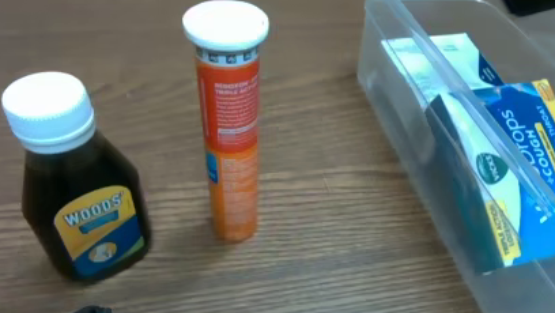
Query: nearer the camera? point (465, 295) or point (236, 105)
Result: Point (236, 105)
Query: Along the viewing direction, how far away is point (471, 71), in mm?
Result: 332 millimeters
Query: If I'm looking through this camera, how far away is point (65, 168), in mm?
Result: 193 millimeters
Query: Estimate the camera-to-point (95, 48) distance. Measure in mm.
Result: 411 millimeters
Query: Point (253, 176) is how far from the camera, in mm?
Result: 233 millimeters
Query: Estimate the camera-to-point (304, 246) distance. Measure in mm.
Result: 265 millimeters
